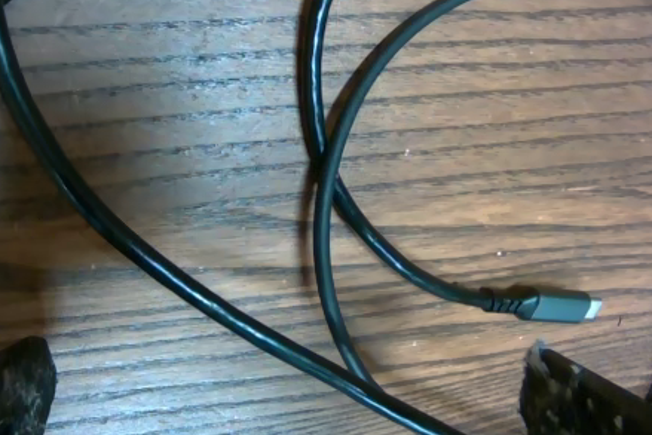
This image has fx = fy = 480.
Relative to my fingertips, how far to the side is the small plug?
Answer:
0.075 m to the right
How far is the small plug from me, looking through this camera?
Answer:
approximately 0.145 m
